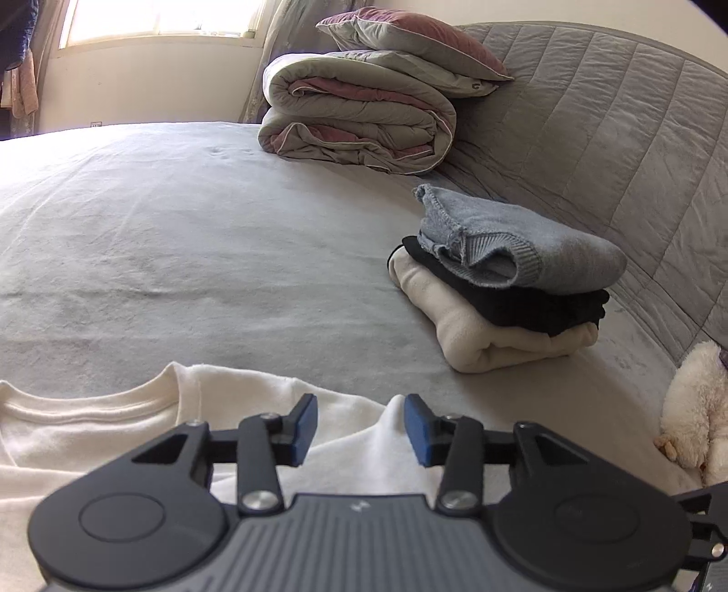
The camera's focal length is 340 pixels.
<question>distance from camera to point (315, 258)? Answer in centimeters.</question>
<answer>36.0 cm</answer>
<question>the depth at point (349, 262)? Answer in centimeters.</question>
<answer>37.2 cm</answer>
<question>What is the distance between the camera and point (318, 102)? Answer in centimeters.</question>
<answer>67.2 cm</answer>
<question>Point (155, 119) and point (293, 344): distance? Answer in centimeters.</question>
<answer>224.5 cm</answer>
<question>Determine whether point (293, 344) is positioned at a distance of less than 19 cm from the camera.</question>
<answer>No</answer>
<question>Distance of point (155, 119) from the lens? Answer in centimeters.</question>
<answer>159.8 cm</answer>
